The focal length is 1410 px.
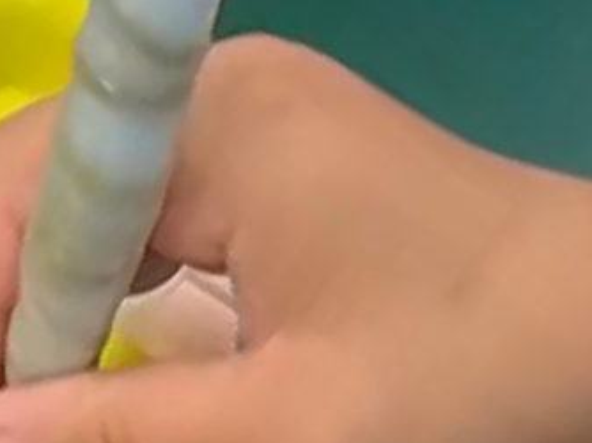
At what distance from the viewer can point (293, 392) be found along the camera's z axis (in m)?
0.214

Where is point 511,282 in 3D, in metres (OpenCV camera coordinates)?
(0.034, 0.010, 0.223)

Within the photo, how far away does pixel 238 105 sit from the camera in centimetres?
20.7

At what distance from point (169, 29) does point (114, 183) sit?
0.028 m

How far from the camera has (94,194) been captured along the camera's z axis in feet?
0.635

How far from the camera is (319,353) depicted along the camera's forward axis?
0.214 meters

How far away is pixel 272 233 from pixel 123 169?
1.13 inches

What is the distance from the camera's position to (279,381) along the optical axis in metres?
0.214

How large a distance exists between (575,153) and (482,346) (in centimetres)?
30.4

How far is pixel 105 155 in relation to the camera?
0.618 ft

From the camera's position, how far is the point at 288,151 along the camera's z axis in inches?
8.13

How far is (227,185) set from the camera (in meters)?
0.208

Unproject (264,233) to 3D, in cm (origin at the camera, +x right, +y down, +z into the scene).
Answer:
(-0.5, 0.2, 20.9)

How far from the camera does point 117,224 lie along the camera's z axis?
199mm

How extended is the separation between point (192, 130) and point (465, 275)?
1.88 inches

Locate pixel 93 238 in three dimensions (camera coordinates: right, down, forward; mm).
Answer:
(-29, 2, 199)

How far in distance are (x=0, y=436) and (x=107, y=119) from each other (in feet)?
0.199
